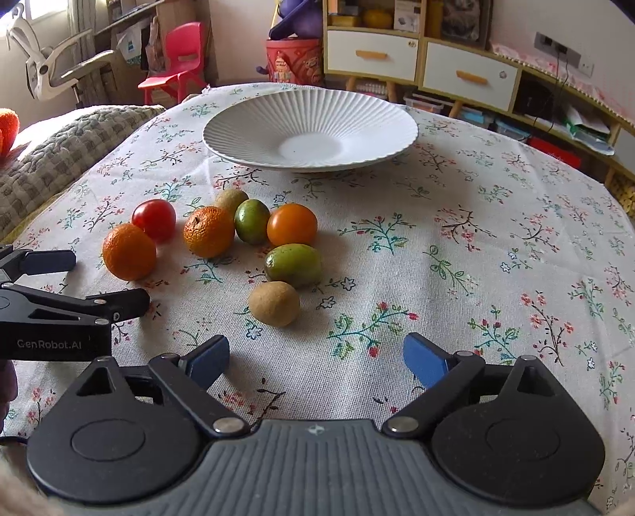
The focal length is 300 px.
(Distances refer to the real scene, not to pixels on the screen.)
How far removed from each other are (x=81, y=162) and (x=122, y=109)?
0.13m

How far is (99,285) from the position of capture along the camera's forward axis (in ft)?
0.59

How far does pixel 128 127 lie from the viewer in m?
0.39

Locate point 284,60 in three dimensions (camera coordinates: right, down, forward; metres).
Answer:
(-0.131, -0.895, 1.029)

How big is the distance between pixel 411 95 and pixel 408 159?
1.00 meters

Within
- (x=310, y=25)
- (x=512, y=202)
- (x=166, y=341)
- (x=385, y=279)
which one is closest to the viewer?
(x=166, y=341)

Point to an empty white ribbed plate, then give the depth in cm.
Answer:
(310, 115), 31.8 cm

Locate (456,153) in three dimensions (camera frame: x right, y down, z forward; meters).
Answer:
(0.172, -0.142, 0.309)

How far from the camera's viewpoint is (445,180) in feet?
0.87

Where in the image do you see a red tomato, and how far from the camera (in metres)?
(154, 219), 0.195 metres

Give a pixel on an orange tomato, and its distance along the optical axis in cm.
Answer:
(292,224), 18.8 cm

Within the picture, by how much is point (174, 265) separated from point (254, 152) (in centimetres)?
13.3

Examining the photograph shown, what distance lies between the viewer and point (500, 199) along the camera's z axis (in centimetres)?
25.0

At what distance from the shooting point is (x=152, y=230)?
196 millimetres

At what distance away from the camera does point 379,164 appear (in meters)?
0.27

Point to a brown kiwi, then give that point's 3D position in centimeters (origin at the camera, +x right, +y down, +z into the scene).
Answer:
(274,303), at (-2.1, 1.7, 15.1)

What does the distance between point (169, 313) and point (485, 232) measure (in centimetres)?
24.3

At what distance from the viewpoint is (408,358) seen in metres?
0.13

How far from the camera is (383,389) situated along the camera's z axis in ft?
0.45

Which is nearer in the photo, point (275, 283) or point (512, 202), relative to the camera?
point (275, 283)

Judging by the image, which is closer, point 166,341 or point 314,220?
point 166,341
